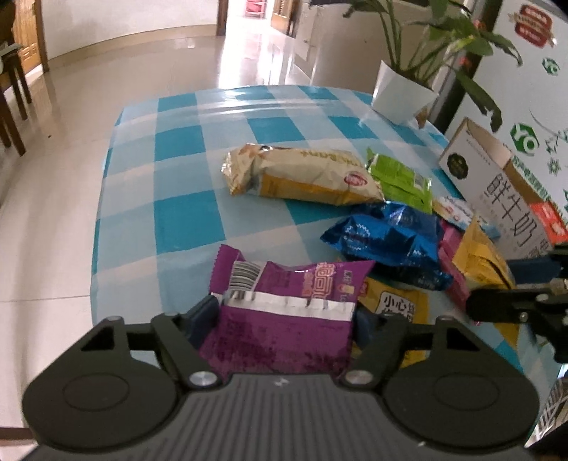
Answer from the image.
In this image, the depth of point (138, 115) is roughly 28.8 centimeters.
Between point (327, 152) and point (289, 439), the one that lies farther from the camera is point (327, 152).
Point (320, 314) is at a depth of 12.0 centimeters.
